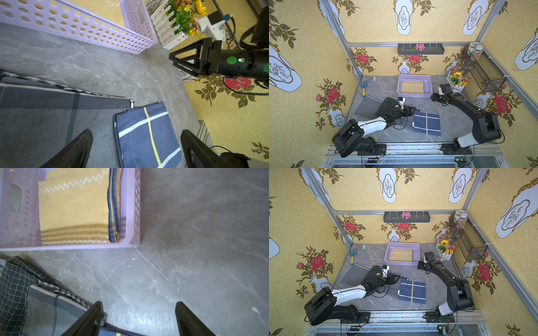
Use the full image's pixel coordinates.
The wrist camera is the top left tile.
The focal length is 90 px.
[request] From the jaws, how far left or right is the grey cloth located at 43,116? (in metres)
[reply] left 0.120 metres
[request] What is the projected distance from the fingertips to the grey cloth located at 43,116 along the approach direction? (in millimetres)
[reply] 28 millimetres
